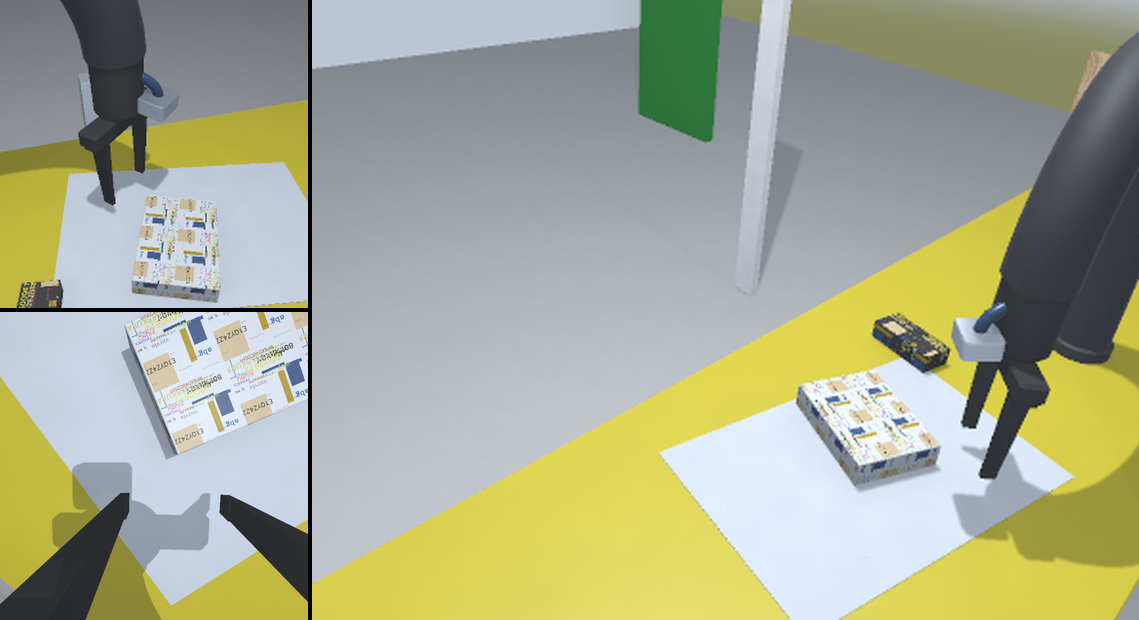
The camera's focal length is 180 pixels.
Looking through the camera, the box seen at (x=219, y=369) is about 0.14 m away.
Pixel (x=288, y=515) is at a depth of 0.19 m.
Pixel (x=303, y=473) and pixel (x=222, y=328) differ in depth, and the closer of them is pixel (x=222, y=328).
